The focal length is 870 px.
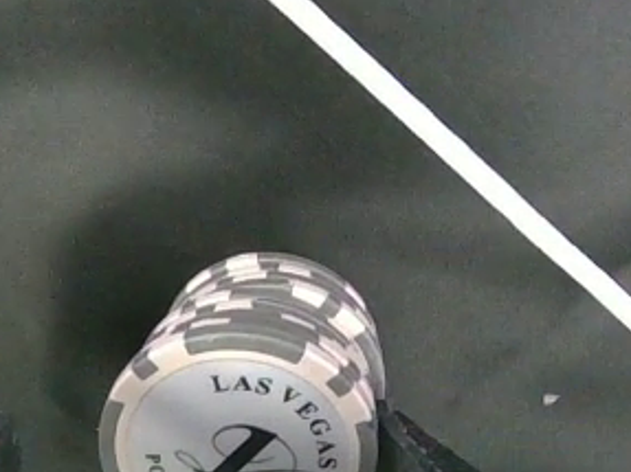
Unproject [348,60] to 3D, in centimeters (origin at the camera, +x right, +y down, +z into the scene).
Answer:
(0.5, -2.7, 14.1)

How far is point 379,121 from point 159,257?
1.76 inches

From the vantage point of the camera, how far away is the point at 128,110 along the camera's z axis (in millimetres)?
143

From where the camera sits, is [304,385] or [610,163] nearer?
[304,385]

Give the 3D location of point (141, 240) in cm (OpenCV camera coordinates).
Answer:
(-3.1, 0.1, 15.2)

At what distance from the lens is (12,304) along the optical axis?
6.15 inches

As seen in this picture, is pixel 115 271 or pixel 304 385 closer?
pixel 304 385

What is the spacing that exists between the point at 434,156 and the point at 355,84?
0.018m

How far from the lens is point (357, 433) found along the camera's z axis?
0.401 ft

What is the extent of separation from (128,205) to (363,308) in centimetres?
4.5

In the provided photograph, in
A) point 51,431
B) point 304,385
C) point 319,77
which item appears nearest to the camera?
point 304,385

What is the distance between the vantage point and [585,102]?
5.65 inches

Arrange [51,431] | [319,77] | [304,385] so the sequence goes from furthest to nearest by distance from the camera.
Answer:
[51,431]
[319,77]
[304,385]

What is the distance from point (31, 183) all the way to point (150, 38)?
33 millimetres

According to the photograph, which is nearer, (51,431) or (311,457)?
(311,457)

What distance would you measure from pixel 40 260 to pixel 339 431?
6.6 cm

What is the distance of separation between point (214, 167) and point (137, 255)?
0.071 ft

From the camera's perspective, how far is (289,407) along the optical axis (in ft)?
0.394

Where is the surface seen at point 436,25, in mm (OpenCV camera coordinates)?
(18, -32, 139)

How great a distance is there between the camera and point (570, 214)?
0.494 feet

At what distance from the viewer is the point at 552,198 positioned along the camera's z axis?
5.89 inches

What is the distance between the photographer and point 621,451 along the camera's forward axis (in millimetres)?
169

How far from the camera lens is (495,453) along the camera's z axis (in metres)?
0.169
